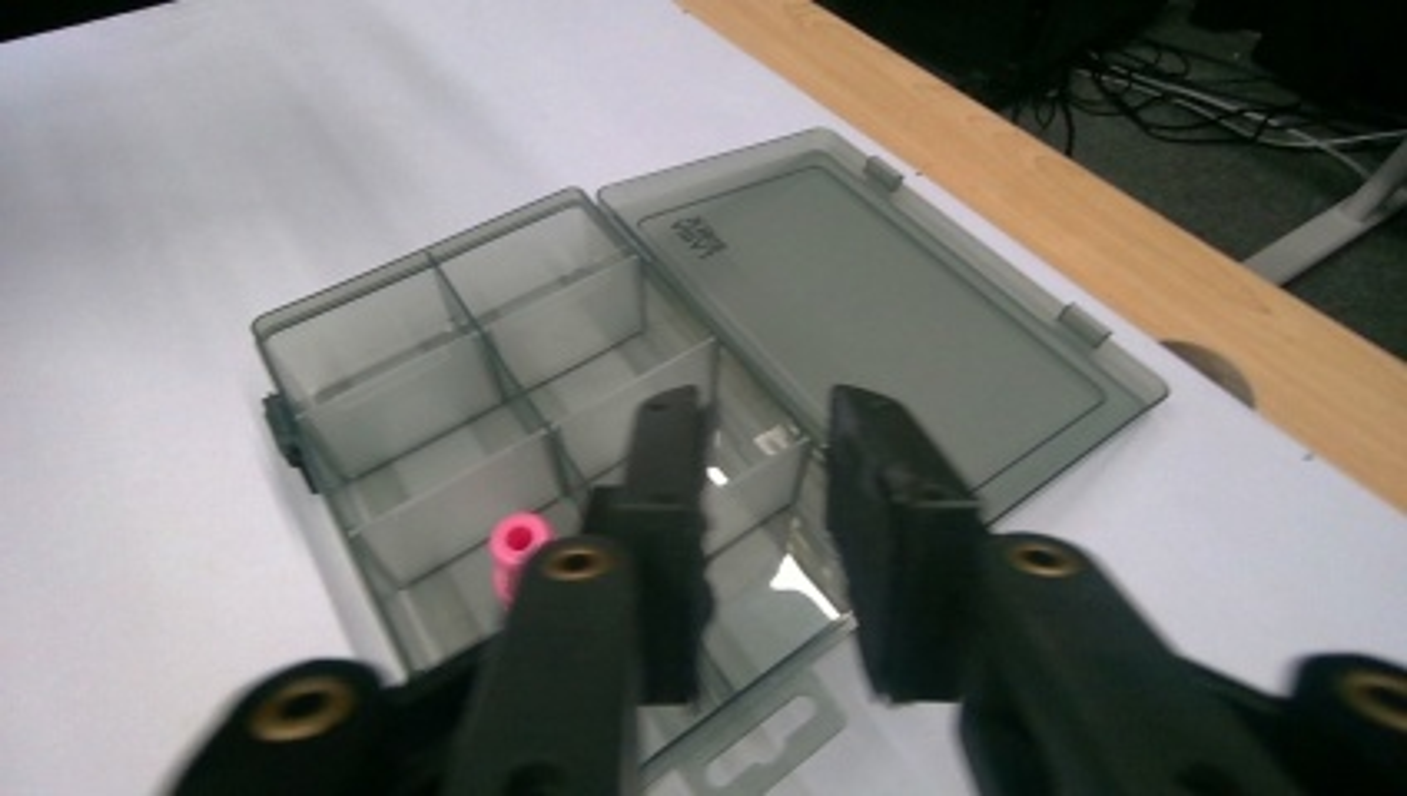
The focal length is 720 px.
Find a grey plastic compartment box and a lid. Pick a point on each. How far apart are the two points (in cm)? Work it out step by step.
Grey plastic compartment box: at (758, 276), depth ≈ 30.2 cm
Lid: at (837, 280), depth ≈ 30.7 cm
Difference across the image ≈ 3.4 cm
Depth difference = 30.7 - 30.2 = 0.5 cm
Distance = sqrt(difference across the image^2 + depth difference^2) = sqrt(3.4^2 + 0.5^2) = 3.4 cm
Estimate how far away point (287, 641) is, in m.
0.225
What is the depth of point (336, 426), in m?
0.234
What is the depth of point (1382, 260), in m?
1.263
